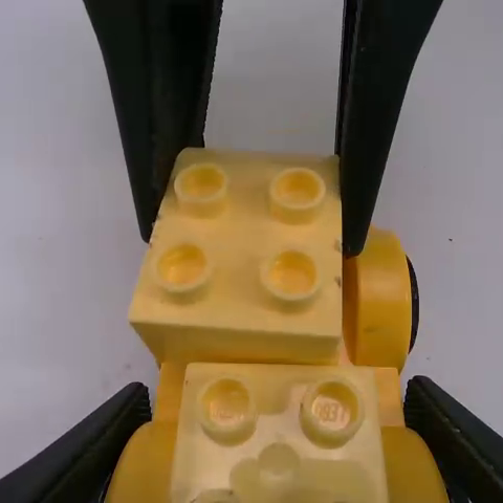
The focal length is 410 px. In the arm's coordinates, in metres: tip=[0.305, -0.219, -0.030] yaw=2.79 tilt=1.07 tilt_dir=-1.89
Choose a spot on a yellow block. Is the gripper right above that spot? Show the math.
Yellow block: at (282, 420)
Going straight down, the gripper lands at: (277, 403)
Error right in the picture ≈ 0.002 m
Error up in the picture ≈ -0.011 m
Picture right, in the arm's axes = (cos(yaw), sin(yaw)) = (cos(2.79), sin(2.79)) = (-0.939, 0.344)
Picture up, in the arm's axes = (-sin(yaw), cos(yaw)) = (-0.344, -0.939)
Move = error right × picture right + error up × picture up = 0.002 × (-0.939, 0.344) + (-0.011) × (-0.344, -0.939) = (0.002, 0.011) m
Goal = tip + move = (0.305, -0.219) + (0.002, 0.011) = (0.307, -0.208) m
Length of the move = √(0.002² + 0.011²) = 0.011 m
Lined up (within 0.02 m)? 0.011 < 0.02, so yes
